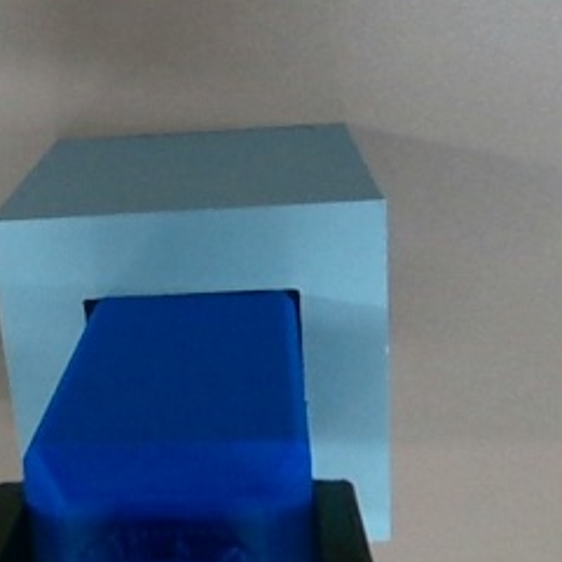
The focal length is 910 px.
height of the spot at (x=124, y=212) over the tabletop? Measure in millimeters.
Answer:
Its height is 74 mm.
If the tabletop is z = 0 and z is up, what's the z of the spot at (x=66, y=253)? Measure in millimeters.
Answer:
Its height is 78 mm.
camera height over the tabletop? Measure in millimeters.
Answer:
It's 271 mm up.
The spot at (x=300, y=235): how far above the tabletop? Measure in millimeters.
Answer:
It's 77 mm up.
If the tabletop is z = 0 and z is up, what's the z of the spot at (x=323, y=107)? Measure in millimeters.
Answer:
Its height is 0 mm.
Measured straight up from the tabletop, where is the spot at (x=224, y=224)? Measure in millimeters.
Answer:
It's 77 mm up.
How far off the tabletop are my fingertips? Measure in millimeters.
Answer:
I'd estimate 138 mm.
